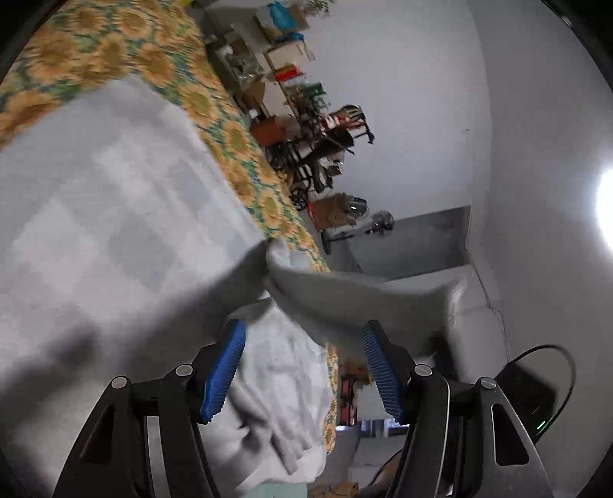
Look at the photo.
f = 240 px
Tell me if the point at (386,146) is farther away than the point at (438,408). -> Yes
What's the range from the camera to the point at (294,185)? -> 2.28 m
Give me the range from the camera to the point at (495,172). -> 2.34 m
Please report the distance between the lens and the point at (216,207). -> 0.26 m
